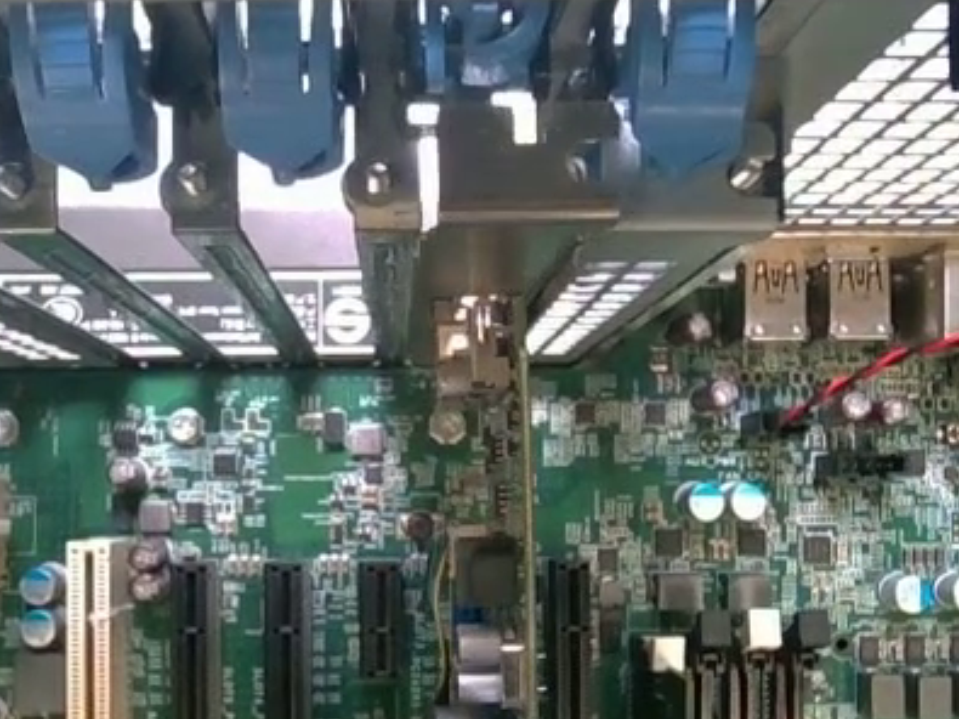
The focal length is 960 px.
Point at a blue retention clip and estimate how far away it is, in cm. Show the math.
Position in the image: (282, 76)
Edges: (220, 95), (336, 84)
Span in the image = sqrt((336 - 220)^2 + (95 - 84)^2) = 117 px
Real span: about 1.1 cm
Depth = focal length * real span / span in the image = 960 * 1.1 / 117 = 9.0 cm
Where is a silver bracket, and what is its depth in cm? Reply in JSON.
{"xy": [528, 166], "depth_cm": 10.5}
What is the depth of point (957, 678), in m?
0.209
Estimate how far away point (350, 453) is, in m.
0.215
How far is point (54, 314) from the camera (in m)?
0.163
